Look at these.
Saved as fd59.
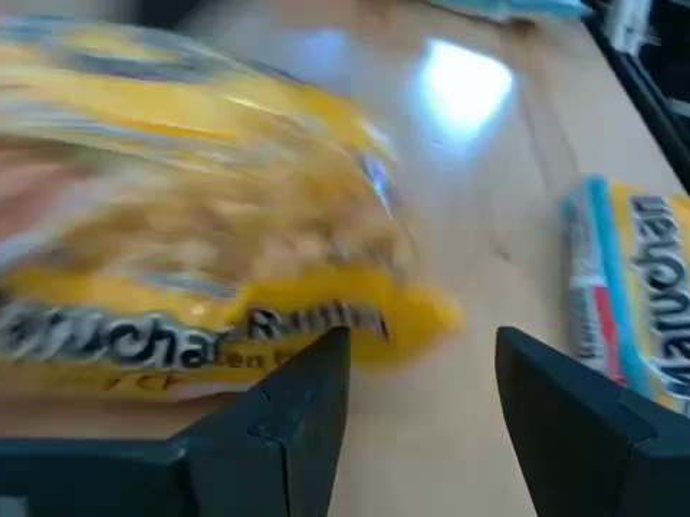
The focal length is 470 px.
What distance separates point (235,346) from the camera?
It's roughly 11.1 centimetres from the lens.
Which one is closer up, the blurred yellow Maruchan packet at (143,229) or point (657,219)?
the blurred yellow Maruchan packet at (143,229)
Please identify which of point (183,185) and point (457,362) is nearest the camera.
Point (183,185) is nearer.
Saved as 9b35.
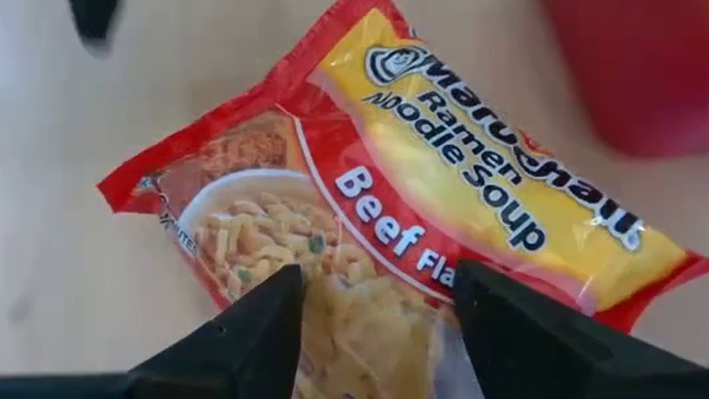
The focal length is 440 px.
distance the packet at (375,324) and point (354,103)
I get 6.0 centimetres.
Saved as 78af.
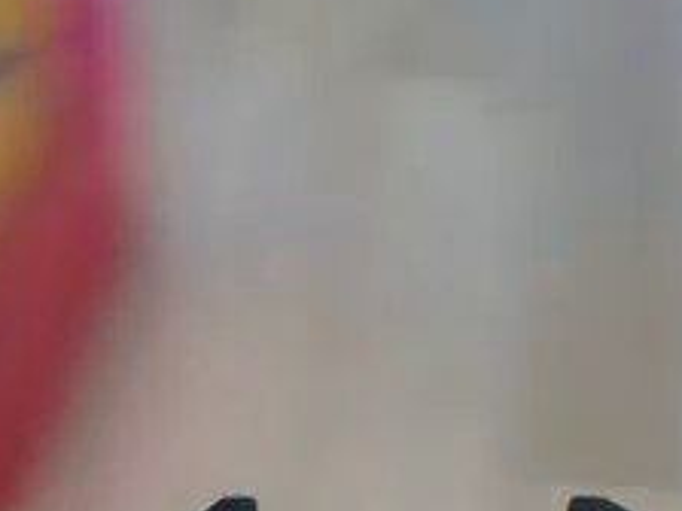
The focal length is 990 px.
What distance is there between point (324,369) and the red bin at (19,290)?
The distance is about 8.1 centimetres.
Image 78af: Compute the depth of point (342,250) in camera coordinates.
Its depth is about 27.4 centimetres.
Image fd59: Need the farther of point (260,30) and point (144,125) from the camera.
It's point (260,30).
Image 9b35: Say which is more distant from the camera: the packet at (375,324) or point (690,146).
The more distant is point (690,146).
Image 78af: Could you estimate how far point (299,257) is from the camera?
About 27.3 centimetres.
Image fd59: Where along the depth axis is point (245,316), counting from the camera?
Around 11.1 centimetres.
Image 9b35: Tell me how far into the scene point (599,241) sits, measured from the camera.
Close to 10.5 centimetres.
